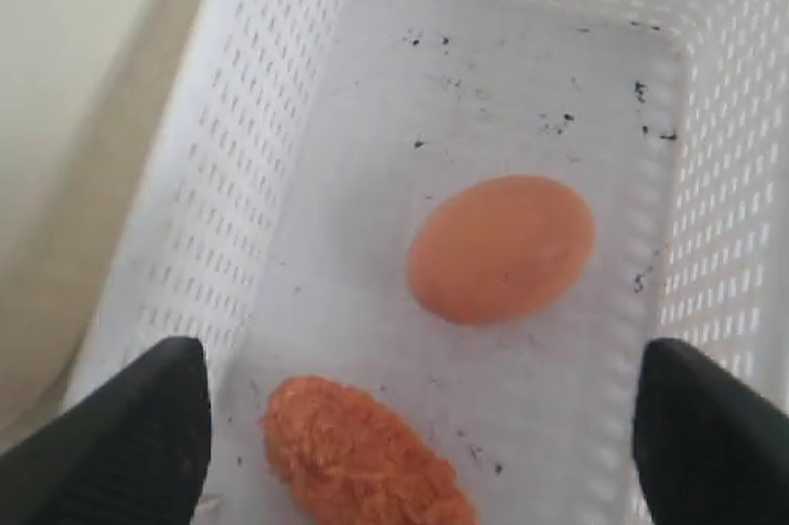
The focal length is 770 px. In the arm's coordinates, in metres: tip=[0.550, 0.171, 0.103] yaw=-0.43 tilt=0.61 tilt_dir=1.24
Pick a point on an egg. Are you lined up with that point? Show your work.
Egg: pixel (502, 249)
Where the gripper would land if it went straight down: (443, 384)
Offset right in the image ≈ 0.018 m
Offset up in the image ≈ 0.040 m
Image right, in the arm's axes = (cos(yaw), sin(yaw)) = (cos(-0.43), sin(-0.43)) = (0.909, -0.417)
Image up, in the arm's axes = (-sin(yaw), cos(yaw)) = (0.417, 0.909)
Move = offset right × image right + offset up × image up = 0.018 × (0.909, -0.417) + 0.040 × (0.417, 0.909) = (0.033, 0.029) m
Goal = tip + move = (0.550, 0.171) + (0.033, 0.029) = (0.583, 0.200) m
Length of the move = √(0.033² + 0.029²) = 0.044 m
Lined up (within 0.02 m)? 0.044 ≥ 0.02, so no
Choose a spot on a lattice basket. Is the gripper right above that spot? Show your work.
Lattice basket: pixel (442, 13)
Where the gripper would land if it went straight down: (443, 384)
Offset right in the image ≈ -0.001 m
Offset up in the image ≈ 0.129 m
Image right, in the arm's axes = (cos(yaw), sin(yaw)) = (cos(-0.43), sin(-0.43)) = (0.909, -0.417)
Image up, in the arm's axes = (-sin(yaw), cos(yaw)) = (0.417, 0.909)
Move = offset right × image right + offset up × image up = -0.001 × (0.909, -0.417) + 0.129 × (0.417, 0.909) = (0.053, 0.118) m
Goal = tip + move = (0.550, 0.171) + (0.053, 0.118) = (0.603, 0.289) m
Length of the move = √(0.053² + 0.118²) = 0.129 m
Lined up (within 0.02 m)? 0.129 ≥ 0.02, so no
